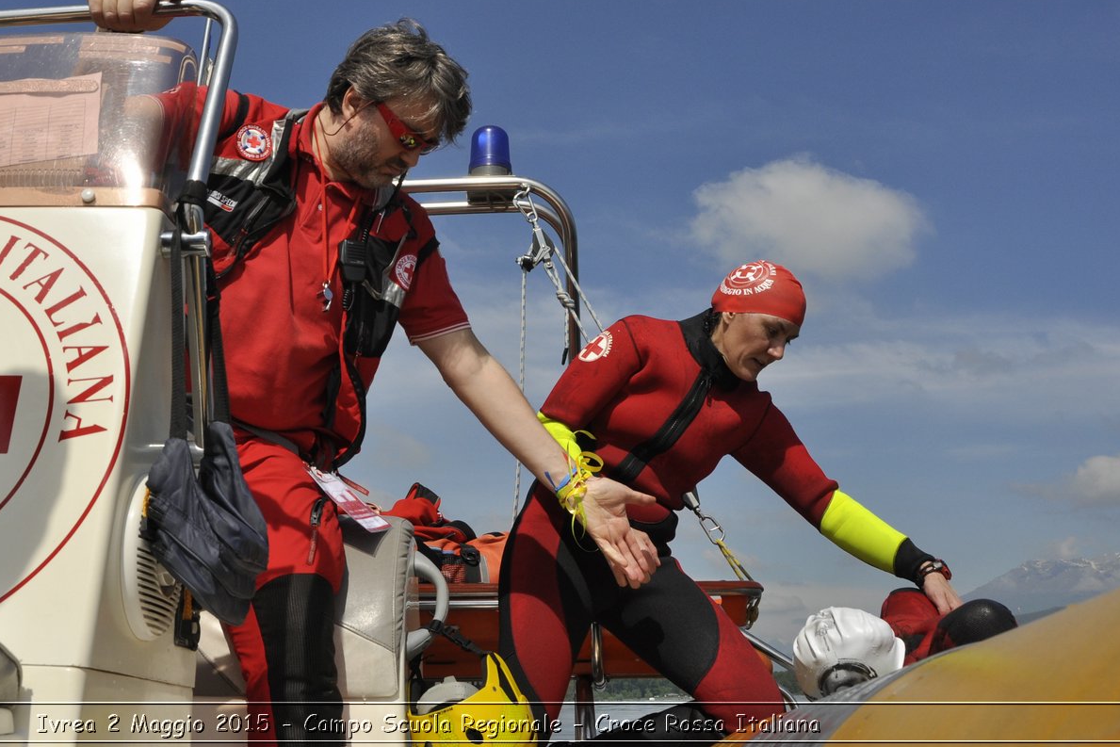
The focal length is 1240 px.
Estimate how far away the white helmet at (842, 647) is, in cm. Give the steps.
Opposite edges: (792, 653), (905, 653)
True span ≈ 20.5 cm
Span in the image = 905 − 792 = 113 px
Depth = focal length × true span ÷ span in the image = 1240 × 20.5 ÷ 113 = 225.0 cm
